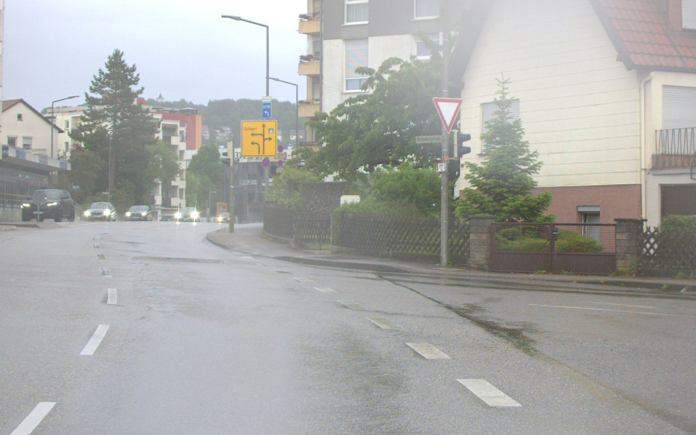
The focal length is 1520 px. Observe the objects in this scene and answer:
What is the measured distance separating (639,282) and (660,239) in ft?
19.6

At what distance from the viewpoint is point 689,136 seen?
32.9 metres

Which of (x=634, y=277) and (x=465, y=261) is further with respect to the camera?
(x=465, y=261)

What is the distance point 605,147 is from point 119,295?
16.1 meters

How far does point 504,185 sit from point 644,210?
323cm

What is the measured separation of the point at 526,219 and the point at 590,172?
3006mm

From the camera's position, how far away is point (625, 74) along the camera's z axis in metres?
33.4

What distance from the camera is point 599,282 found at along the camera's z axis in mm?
27371

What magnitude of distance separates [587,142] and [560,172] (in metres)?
1.21

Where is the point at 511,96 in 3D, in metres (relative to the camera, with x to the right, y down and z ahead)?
(4.05, -2.98, 37.44)

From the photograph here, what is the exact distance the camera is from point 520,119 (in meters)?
37.1

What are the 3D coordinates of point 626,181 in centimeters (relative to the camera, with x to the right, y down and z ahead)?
(613, -79, 3334)

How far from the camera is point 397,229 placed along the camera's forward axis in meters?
33.8

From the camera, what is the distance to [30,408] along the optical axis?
10.4 meters

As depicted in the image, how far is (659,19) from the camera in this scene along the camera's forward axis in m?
33.4

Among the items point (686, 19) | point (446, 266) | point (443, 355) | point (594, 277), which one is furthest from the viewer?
point (686, 19)

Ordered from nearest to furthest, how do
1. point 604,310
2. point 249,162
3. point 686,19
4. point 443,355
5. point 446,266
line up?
1. point 443,355
2. point 604,310
3. point 446,266
4. point 686,19
5. point 249,162

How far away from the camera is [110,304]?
19221 millimetres

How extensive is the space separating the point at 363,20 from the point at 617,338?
49524 mm

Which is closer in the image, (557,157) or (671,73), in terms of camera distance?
(671,73)

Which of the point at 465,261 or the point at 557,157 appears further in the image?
the point at 557,157

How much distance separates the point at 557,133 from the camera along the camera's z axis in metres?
35.7

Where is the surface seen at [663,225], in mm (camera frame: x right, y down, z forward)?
(6780, 165, 32544)
